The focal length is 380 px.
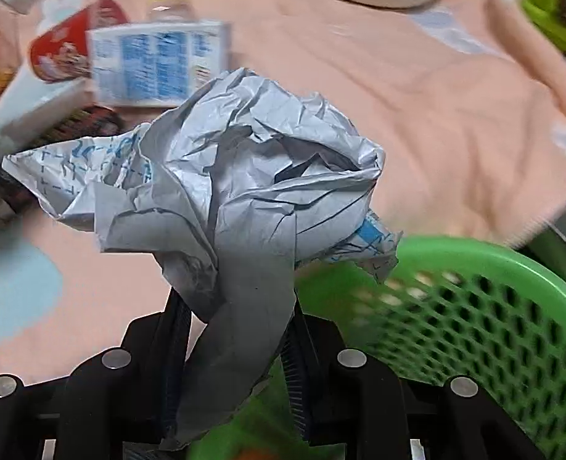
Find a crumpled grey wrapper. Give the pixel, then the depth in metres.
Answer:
(230, 181), 0.089 metres

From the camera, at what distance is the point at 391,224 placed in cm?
22.4

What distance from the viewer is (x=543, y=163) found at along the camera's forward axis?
0.719ft

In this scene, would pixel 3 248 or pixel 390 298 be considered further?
pixel 390 298

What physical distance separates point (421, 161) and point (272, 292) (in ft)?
0.577

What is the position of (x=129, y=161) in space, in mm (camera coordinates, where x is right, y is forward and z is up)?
(-38, 86, 17)

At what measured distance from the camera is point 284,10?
38.0 cm

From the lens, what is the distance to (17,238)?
0.682 ft

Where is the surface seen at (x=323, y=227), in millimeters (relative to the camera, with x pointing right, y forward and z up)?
(10, 92, 0)

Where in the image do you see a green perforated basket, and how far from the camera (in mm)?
(508, 311), 239 mm

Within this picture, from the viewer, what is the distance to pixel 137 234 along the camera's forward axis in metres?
0.081

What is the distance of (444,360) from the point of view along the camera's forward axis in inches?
12.32

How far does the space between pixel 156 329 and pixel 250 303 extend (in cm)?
2.5

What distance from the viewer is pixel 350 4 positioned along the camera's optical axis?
394mm

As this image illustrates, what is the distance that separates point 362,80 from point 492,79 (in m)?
0.127

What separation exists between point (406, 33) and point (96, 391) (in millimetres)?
417

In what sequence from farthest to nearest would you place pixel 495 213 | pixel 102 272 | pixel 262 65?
pixel 262 65
pixel 495 213
pixel 102 272

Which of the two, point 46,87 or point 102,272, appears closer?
point 102,272

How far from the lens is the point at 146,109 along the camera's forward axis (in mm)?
274
